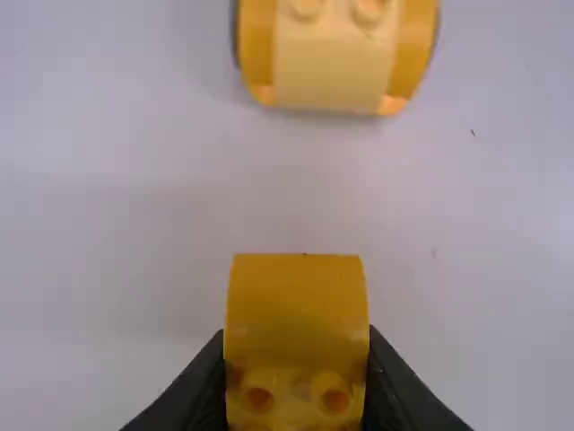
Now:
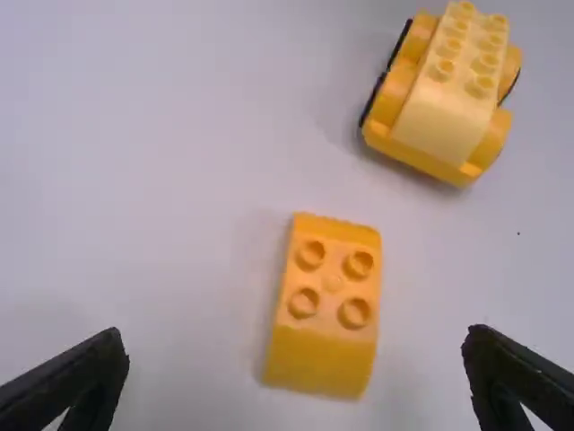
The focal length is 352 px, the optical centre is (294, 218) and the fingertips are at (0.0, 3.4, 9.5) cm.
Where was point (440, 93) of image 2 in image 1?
[316, 38]
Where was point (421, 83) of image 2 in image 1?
[283, 29]
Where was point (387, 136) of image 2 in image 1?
[274, 92]
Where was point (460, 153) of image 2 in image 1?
[373, 91]
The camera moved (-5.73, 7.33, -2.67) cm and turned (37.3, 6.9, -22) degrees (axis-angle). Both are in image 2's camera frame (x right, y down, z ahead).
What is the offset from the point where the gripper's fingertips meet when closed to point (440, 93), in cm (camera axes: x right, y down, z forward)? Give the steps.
Match in image 1: (316, 38)
Lens distortion: small
Without the rotation = (316, 38) rotated by (-37.3, -6.9, 22) degrees = (290, 288)
Disparity in y = 288 - 93 = 195 px
Pixels from centre = 288 - 218 = 70 px
Depth = (focal length * move down - pixels from centre * move ahead) / disparity = (352 * 7.33 - 70 * (-2.67)) / 195 = (2580.16 - (-186.9)) / 195 = 2767.06 / 195 = 14.2 cm
Right of the camera = (x - centre x) * depth / focal length = (440 - 294) * 14.2 / 352 = 5.9 cm
Down from the camera = (y - centre y) * depth / focal length = (93 - 218) * 14.2 / 352 = -5.0 cm
From the fingertips = (right, down, depth) - fingertips = (5.9, -5.0, 14.2) - (0.0, 3.4, 9.5) = (5.9, -8.4, 4.7) cm
Would closing now pinch that exact spot? no
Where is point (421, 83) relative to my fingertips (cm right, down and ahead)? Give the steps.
Match in image 1: (283, 29)
Lens distortion: small
Without the rotation = (283, 29) rotated by (-37.3, -6.9, 22) degrees = (266, 270)
Disparity in y = 270 - 83 = 187 px
Pixels from centre = 270 - 218 = 52 px
Depth = (focal length * move down - pixels from centre * move ahead) / disparity = (352 * 7.33 - 52 * (-2.67)) / 187 = (2580.16 - (-138.84)) / 187 = 2719 / 187 = 14.5 cm
Right of the camera ≈ 5.3 cm
Down from the camera ≈ -5.7 cm
From the fingertips = (right, down, depth) - fingertips = (5.3, -5.7, 14.5) - (0.0, 3.4, 9.5) = (5.3, -9.1, 5.0) cm
Would closing now pinch that exact spot? no
